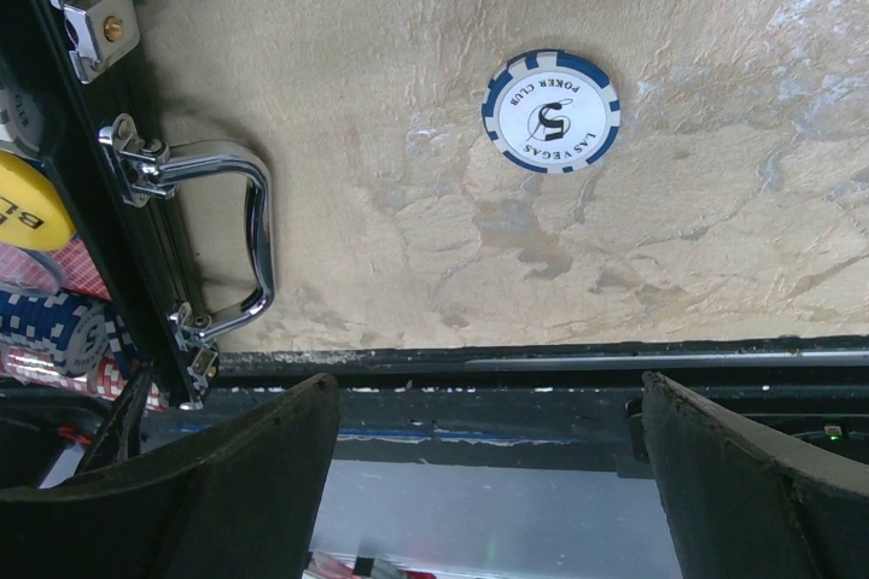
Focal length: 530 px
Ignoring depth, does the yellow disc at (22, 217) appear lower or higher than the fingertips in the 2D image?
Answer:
higher
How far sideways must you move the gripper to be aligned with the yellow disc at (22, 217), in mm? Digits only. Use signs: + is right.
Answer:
-156
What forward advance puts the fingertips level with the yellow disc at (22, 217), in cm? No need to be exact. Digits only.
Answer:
6
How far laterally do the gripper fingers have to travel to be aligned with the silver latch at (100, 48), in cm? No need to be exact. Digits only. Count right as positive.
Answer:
-9
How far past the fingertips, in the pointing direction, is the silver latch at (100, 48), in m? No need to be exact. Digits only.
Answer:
0.05
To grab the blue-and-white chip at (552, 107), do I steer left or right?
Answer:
right
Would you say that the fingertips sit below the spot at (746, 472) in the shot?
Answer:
no
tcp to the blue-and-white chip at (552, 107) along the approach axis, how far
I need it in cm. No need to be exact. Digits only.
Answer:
6
